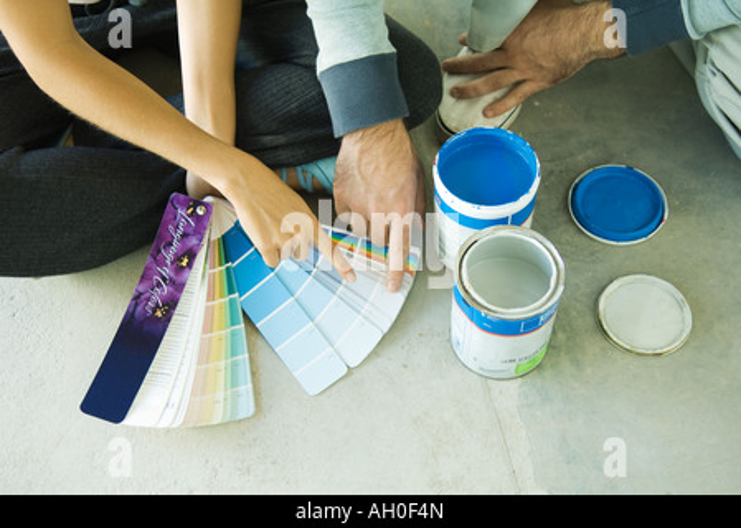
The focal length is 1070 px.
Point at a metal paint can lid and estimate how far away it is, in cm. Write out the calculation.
Position in the image: (644, 315)
Edge pixels: (599, 299), (690, 330)
Apparent span = sqrt((690 - 599)**2 + (330 - 299)**2) = 96 px
True span ~ 9.4 cm
Distance = focal length * true span / apparent span = 1070 * 9.4 / 96 = 104.8 cm
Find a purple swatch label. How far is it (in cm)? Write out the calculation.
Position in the image: (149, 309)
Edge pixels: (101, 418), (197, 200)
Apparent span = sqrt((197 - 101)**2 + (418 - 200)**2) = 238 px
True span ~ 23.1 cm
Distance = focal length * true span / apparent span = 1070 * 23.1 / 238 = 103.9 cm
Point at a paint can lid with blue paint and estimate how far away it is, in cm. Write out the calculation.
Position in the image: (618, 205)
Edge pixels: (570, 195), (667, 215)
Apparent span = sqrt((667 - 570)**2 + (215 - 195)**2) = 99 px
True span ~ 10.2 cm
Distance = focal length * true span / apparent span = 1070 * 10.2 / 99 = 110.2 cm
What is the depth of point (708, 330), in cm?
104.2
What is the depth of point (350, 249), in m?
1.064
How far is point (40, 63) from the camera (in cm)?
91.6
